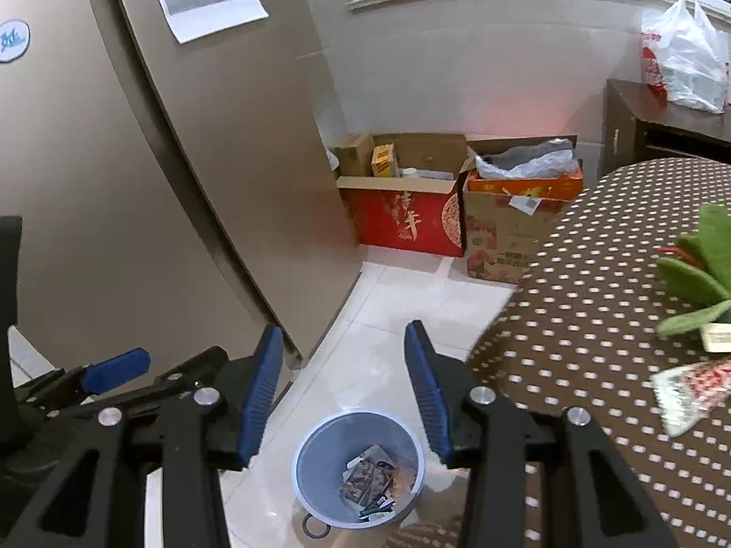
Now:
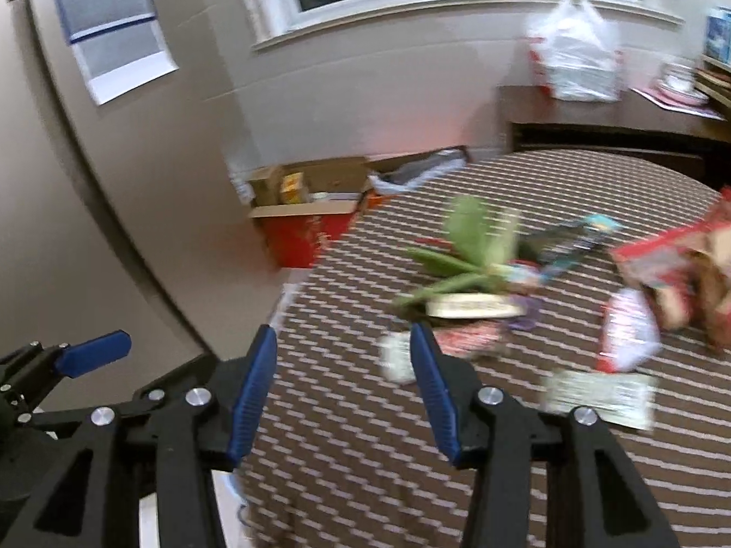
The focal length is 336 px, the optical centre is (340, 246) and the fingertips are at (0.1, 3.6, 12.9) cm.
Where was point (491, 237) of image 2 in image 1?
out of view
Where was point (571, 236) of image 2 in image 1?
out of view
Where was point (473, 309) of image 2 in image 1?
[726, 342]
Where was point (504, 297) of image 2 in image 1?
out of view
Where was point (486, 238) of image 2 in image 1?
out of view
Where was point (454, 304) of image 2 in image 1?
[713, 335]
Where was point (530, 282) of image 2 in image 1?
out of view
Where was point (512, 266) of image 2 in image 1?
out of view
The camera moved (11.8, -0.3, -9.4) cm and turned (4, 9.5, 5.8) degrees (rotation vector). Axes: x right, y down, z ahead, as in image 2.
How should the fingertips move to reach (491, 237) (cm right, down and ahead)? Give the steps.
Match in image 1: out of view, so can't triangulate
Depth by eye ≈ 22.4 cm
Right of the camera ≈ 10.8 cm
Down from the camera ≈ -0.7 cm
Offset = (right, down, depth) − fingertips = (10.8, -0.7, 22.4) − (0.1, 3.6, 12.9) = (10.7, -4.3, 9.5) cm
Would the fingertips close on that exact spot? no
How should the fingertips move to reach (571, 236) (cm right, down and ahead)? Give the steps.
Match in image 1: out of view, so can't triangulate
Depth by eye ≈ 22.6 cm
Right of the camera ≈ 18.7 cm
Down from the camera ≈ -0.9 cm
Offset = (right, down, depth) − fingertips = (18.7, -0.9, 22.6) − (0.1, 3.6, 12.9) = (18.6, -4.5, 9.7) cm
Would the fingertips close on that exact spot? no
